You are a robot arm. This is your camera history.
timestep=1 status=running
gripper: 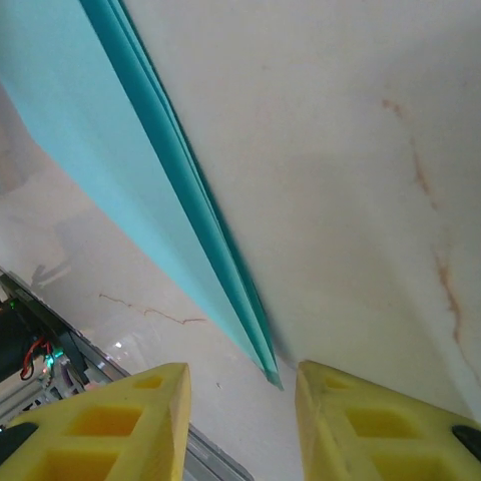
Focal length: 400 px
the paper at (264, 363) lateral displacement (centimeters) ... 0.6 to the right
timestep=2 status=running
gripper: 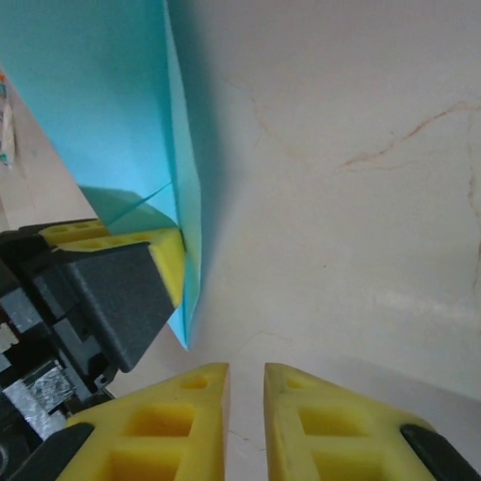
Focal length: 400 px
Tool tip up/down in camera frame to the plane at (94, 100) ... up
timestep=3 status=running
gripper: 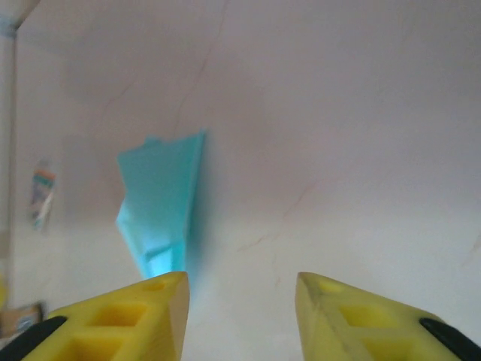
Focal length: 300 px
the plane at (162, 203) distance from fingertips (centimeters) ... 19.9
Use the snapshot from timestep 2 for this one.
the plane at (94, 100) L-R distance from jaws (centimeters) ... 6.0 to the left
